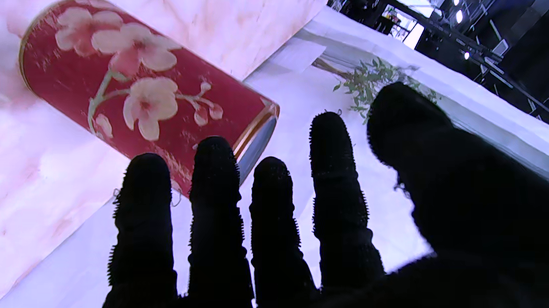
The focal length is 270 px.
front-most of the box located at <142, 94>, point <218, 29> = box located at <142, 94>
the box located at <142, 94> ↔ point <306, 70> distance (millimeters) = 636
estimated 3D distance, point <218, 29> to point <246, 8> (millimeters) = 78
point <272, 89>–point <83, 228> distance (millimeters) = 493
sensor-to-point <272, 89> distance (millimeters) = 691
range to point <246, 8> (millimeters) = 464
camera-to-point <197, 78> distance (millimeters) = 181
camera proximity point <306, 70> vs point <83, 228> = point <83, 228>
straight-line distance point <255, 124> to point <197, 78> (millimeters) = 50
